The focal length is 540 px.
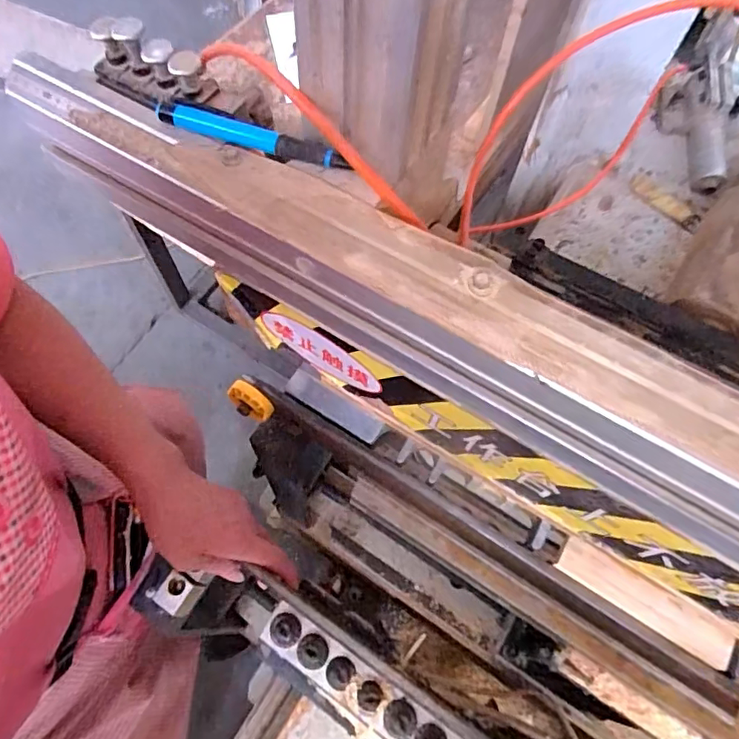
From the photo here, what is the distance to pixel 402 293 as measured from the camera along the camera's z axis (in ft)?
0.890

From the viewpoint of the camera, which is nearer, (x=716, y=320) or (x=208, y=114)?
(x=208, y=114)

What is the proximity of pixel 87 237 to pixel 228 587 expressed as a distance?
1455 millimetres

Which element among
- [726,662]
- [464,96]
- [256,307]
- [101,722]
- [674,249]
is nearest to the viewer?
[256,307]

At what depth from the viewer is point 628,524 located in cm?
33.6

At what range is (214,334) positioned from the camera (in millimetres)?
1414

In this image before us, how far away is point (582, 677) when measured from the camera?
580mm

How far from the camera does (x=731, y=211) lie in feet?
1.869

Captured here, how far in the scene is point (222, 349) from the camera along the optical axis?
140.6cm

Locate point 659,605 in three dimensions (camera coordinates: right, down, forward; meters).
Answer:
(0.216, 0.177, 0.437)

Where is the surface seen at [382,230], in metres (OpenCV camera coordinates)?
(0.006, -0.073, 0.282)

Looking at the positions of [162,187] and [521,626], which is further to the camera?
[521,626]

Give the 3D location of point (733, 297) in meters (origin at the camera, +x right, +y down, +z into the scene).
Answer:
(0.325, -0.067, 0.516)

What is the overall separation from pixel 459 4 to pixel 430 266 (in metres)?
0.127

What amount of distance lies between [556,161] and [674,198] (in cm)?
17.0

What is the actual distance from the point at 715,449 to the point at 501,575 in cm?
36.5

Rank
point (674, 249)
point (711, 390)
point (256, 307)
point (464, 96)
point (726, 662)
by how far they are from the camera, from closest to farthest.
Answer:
point (711, 390), point (256, 307), point (726, 662), point (674, 249), point (464, 96)

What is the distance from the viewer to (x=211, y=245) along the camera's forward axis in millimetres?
346

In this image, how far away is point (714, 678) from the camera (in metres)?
0.431

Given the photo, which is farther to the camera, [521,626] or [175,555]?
[521,626]

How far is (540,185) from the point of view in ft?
2.895

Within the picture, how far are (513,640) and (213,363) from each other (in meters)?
0.977

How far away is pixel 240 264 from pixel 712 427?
10.56 inches
